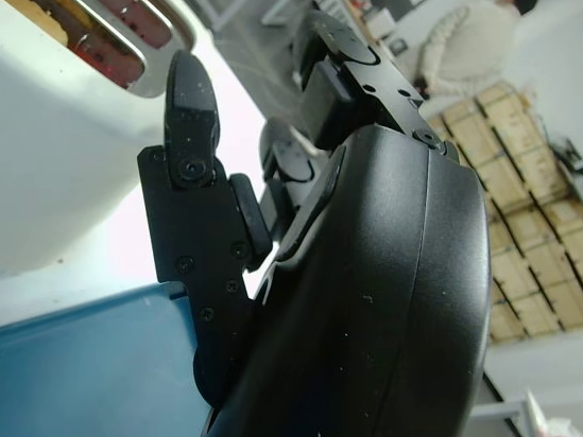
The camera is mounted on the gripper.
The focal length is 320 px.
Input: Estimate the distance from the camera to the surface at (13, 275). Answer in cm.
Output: 19
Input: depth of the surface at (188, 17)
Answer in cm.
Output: 17
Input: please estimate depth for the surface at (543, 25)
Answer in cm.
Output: 243
